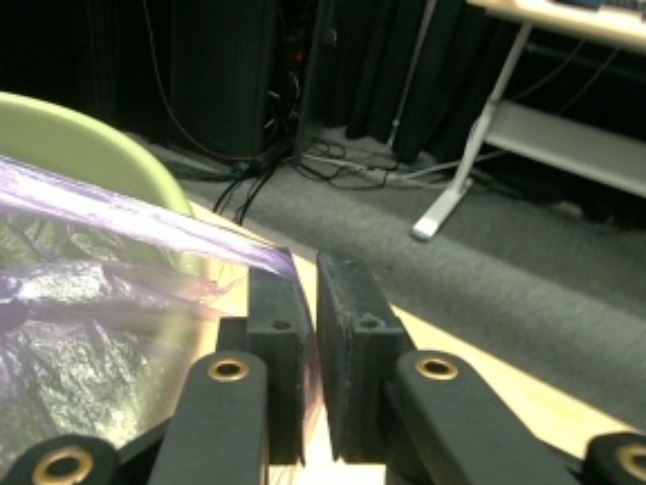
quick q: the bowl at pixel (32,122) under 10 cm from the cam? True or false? False.
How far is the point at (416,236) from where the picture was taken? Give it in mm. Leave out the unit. 1668
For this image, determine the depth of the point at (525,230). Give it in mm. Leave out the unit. 1846
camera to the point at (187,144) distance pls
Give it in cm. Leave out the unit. 156.4
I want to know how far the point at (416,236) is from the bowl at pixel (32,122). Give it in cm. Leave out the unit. 154.5
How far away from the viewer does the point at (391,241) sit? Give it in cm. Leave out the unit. 163.4
